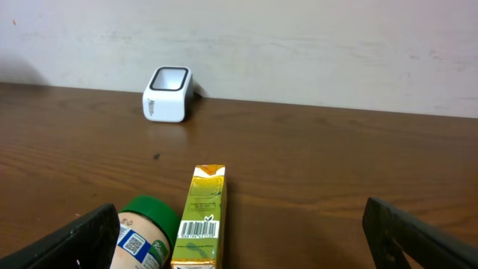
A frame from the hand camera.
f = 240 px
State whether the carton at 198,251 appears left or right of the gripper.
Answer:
left
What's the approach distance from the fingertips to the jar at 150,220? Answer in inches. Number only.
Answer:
3.8
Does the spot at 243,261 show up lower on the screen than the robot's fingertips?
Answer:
yes
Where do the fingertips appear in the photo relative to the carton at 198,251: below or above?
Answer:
above
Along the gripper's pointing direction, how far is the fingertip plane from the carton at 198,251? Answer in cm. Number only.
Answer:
7.1
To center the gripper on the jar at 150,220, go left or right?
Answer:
left
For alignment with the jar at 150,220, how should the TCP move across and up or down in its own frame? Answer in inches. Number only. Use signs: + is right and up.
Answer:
(-3.1, -3.7)
